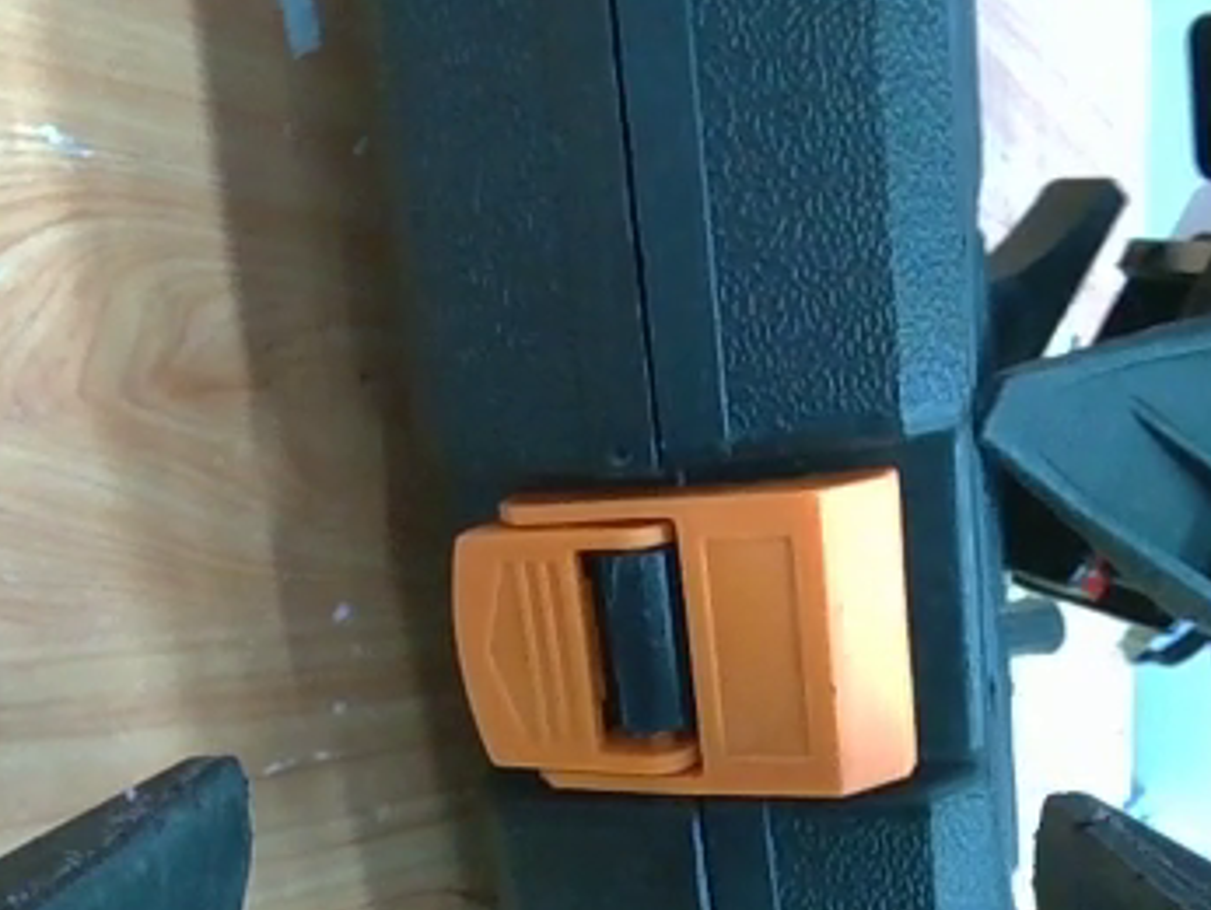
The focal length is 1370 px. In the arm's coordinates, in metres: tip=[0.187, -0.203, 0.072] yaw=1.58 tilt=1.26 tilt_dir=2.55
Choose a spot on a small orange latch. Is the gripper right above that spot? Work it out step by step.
Small orange latch: pixel (796, 565)
Spot straight below the gripper: (198, 774)
Gap right in the picture ≈ 0.013 m
Gap up in the picture ≈ 0.027 m
Picture right, in the arm's axes = (cos(yaw), sin(yaw)) = (cos(1.58), sin(1.58)) = (-0.009, 1.000)
Picture up, in the arm's axes = (-sin(yaw), cos(yaw)) = (-1.000, -0.009)
Move = gap right * picture right + gap up * picture up = 0.013 * (-0.009, 1.000) + 0.027 * (-1.000, -0.009) = (-0.027, 0.013) m
Goal = tip + move = (0.187, -0.203) + (-0.027, 0.013) = (0.160, -0.190) m
Distance to move = sqrt((-0.027)^2 + 0.013^2) = 0.030 m
Lined up (within 0.02 m)? 0.030 >= 0.02, so no
